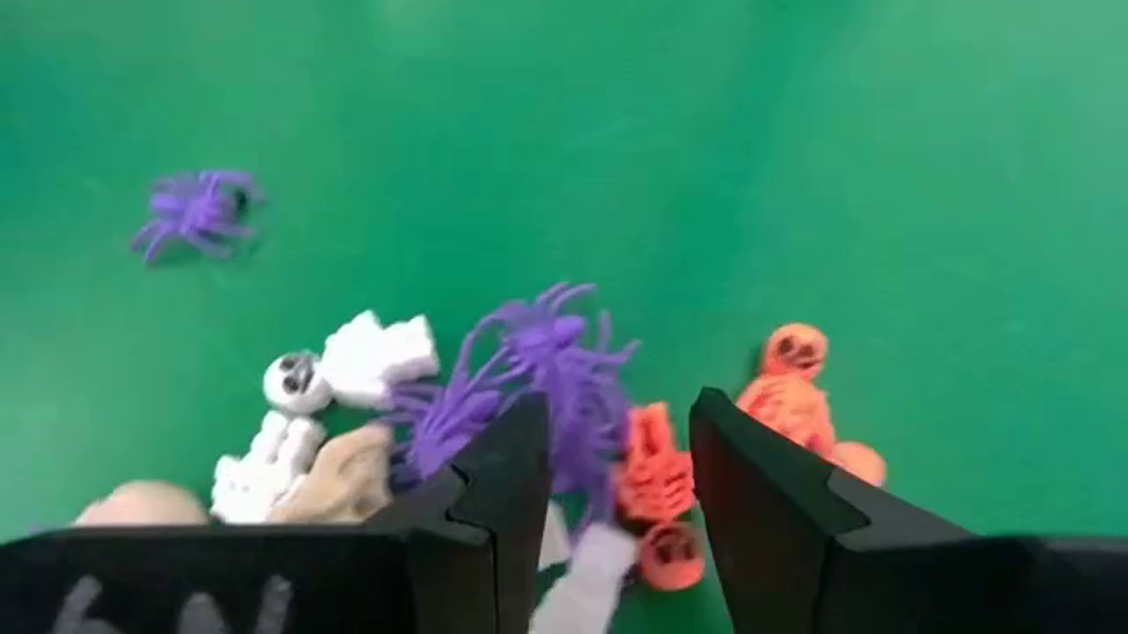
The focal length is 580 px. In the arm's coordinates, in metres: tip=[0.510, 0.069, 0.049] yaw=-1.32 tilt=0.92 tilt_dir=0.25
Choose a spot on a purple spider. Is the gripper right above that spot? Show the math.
Purple spider: pixel (557, 331)
Where the gripper would land: (613, 442)
Offset right in the picture ≈ -0.013 m
Offset up in the picture ≈ 0.027 m
Picture right, in the arm's axes = (cos(yaw), sin(yaw)) = (cos(-1.32), sin(-1.32)) = (0.248, -0.969)
Picture up, in the arm's axes = (-sin(yaw), cos(yaw)) = (0.969, 0.248)
Move = offset right × picture right + offset up × picture up = -0.013 × (0.248, -0.969) + 0.027 × (0.969, 0.248) = (0.023, 0.019) m
Target = tip + move = (0.510, 0.069) + (0.023, 0.019) = (0.533, 0.088) m
Length of the move = √(0.023² + 0.019²) = 0.030 m
Lined up (within 0.02 m)? 0.030 ≥ 0.02, so no
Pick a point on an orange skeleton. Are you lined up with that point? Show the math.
Orange skeleton: pixel (653, 462)
Where the gripper would land: (613, 442)
Offset right in the picture ≈ 0.007 m
Offset up in the picture ≈ -0.004 m
Picture right, in the arm's axes = (cos(yaw), sin(yaw)) = (cos(-1.32), sin(-1.32)) = (0.248, -0.969)
Picture up, in the arm's axes = (-sin(yaw), cos(yaw)) = (0.969, 0.248)
Move = offset right × picture right + offset up × picture up = 0.007 × (0.248, -0.969) + (-0.004) × (0.969, 0.248) = (-0.002, -0.008) m
Target = tip + move = (0.510, 0.069) + (-0.002, -0.008) = (0.508, 0.061) m
Length of the move = √((-0.002)² + (-0.008)²) = 0.008 m
Lined up (within 0.02 m)? 0.008 < 0.02, so yes
